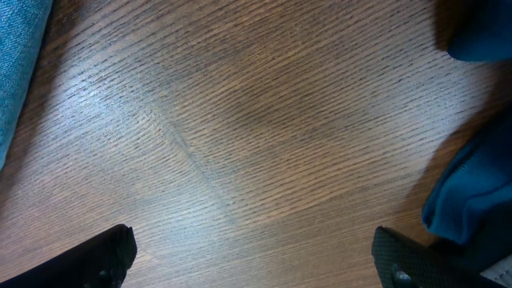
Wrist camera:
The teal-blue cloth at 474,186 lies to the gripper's right.
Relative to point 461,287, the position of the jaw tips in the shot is higher.
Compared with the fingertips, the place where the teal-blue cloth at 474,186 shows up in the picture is higher.
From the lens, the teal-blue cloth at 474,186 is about 136 millimeters away.
